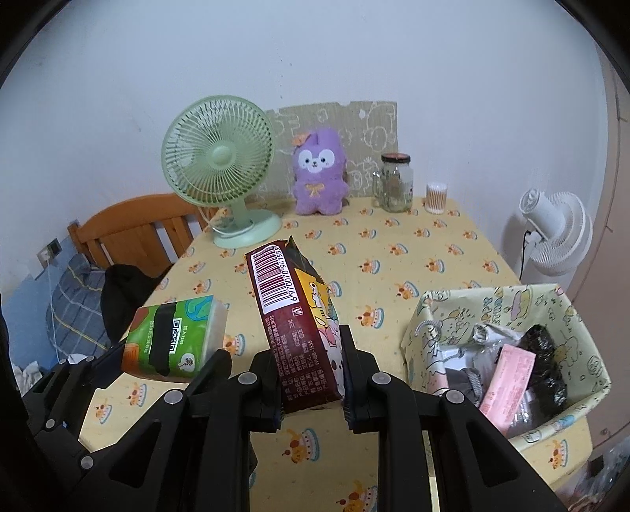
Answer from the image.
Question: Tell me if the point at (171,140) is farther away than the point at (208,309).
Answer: yes

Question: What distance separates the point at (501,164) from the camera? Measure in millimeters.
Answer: 544 mm

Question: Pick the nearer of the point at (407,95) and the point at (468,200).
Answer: the point at (407,95)

